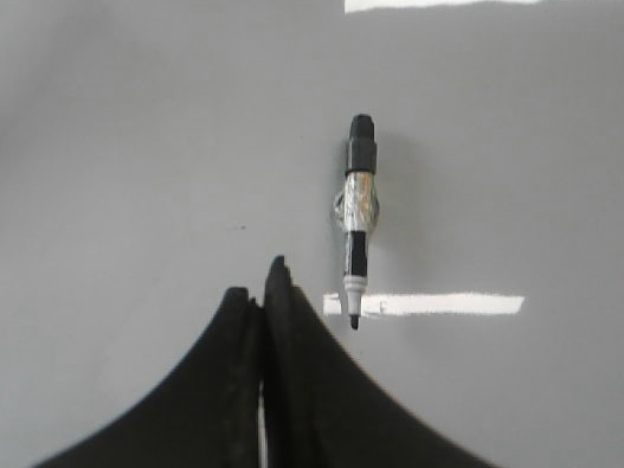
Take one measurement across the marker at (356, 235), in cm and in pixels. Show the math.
Actual span ~ 13.7 cm
Edge pixels: (356, 116), (356, 328)
Span in the image = 328 - 116 = 212 px
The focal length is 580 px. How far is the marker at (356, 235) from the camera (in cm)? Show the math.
Depth = focal length * actual span / span in the image = 580 * 13.7 / 212 = 37.5 cm
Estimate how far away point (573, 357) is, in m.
0.364
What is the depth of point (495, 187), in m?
0.394
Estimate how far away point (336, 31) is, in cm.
42.6
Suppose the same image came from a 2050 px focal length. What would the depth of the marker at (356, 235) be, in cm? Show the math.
Depth = focal length * actual span / span in the image = 2050 * 13.7 / 212 = 132.5 cm
